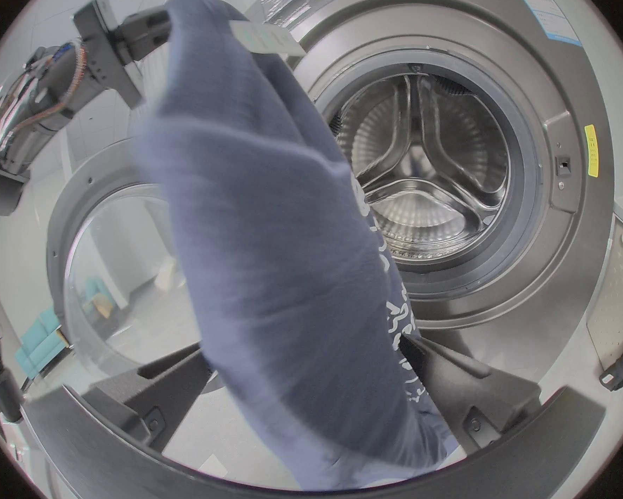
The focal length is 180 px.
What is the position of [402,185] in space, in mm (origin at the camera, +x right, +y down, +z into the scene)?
(249, -172, 449)

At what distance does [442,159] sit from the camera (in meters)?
0.353

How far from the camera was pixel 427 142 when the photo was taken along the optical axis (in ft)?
1.147

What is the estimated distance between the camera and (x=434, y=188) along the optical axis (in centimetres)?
40.4

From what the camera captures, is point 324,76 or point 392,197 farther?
point 392,197

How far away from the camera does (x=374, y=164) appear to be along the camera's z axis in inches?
18.21

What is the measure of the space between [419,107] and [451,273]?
1.254ft

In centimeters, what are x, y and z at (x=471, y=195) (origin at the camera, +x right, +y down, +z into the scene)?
(40.4, -13.3, 35.7)

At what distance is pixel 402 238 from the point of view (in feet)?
1.640

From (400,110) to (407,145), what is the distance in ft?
0.294

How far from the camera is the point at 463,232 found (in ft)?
1.331

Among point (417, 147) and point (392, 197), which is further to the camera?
point (392, 197)

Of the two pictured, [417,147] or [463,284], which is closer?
[463,284]

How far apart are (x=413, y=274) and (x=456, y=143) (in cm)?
33.8

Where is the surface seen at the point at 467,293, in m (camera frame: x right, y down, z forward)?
(0.216, 0.063, 0.203)

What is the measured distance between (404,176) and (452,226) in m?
0.191

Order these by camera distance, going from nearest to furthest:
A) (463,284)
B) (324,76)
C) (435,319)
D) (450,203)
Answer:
(324,76) → (463,284) → (435,319) → (450,203)

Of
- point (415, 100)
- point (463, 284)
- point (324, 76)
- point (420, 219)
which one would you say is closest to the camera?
point (324, 76)

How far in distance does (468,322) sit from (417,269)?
0.121m

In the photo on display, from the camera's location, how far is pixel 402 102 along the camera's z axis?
0.335 metres

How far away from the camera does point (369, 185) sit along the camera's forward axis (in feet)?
1.649

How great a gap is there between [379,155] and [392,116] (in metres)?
0.106

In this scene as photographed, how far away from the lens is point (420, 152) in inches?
14.70
